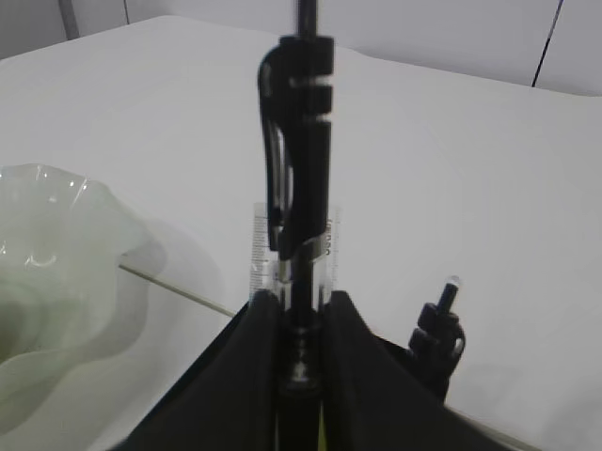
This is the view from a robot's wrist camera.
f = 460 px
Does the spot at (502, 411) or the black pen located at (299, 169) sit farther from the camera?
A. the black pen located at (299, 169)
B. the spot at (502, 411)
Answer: B
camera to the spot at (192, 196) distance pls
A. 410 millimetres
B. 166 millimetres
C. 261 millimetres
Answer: A
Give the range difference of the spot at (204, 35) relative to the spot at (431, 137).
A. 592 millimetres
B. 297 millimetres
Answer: B
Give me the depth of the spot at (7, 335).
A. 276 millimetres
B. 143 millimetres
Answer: A
